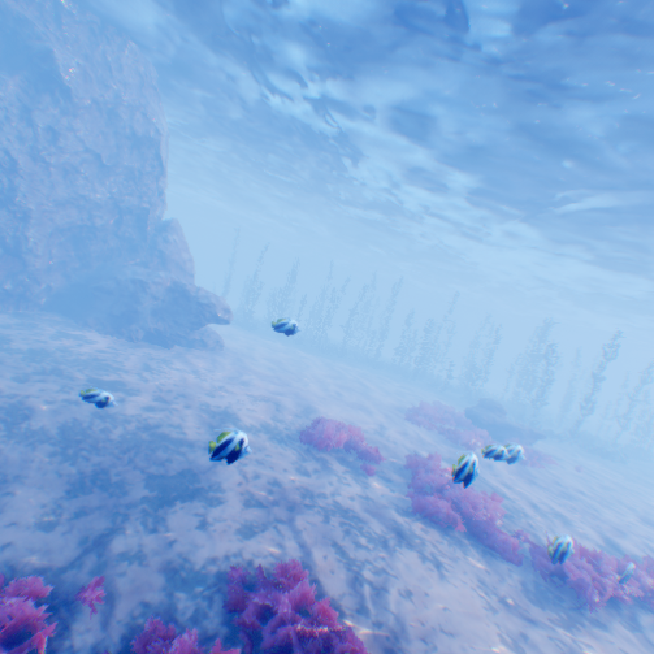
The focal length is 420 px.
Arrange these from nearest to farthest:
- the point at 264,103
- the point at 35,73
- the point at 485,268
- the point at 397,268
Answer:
the point at 35,73 → the point at 264,103 → the point at 485,268 → the point at 397,268

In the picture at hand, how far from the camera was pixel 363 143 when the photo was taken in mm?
22635

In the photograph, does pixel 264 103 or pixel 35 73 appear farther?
pixel 264 103

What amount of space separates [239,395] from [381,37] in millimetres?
12765

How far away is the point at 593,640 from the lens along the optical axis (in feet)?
22.8

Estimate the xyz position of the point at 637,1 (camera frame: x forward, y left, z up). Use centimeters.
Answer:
(1004, -705, 735)

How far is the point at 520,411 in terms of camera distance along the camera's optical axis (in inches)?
1318

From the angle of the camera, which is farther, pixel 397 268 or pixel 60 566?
pixel 397 268

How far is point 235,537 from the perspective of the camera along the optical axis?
695 centimetres

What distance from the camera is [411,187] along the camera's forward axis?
89.0 feet

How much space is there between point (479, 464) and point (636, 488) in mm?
11303

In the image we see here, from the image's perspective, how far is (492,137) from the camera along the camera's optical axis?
58.7ft

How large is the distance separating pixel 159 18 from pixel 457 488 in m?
20.0

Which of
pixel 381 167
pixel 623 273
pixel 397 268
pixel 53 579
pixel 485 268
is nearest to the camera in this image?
pixel 53 579

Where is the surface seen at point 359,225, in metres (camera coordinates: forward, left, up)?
(43.30, -3.28, 10.27)

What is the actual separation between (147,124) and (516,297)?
50791 millimetres

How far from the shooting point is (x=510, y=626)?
6614 millimetres

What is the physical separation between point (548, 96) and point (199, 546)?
1643 cm

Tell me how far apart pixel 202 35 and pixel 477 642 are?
68.7 feet

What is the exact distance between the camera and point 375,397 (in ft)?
75.3

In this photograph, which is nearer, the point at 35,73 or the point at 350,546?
the point at 350,546

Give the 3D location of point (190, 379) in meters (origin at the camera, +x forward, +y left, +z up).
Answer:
(14.98, 4.99, -1.93)

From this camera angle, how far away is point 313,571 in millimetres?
6520
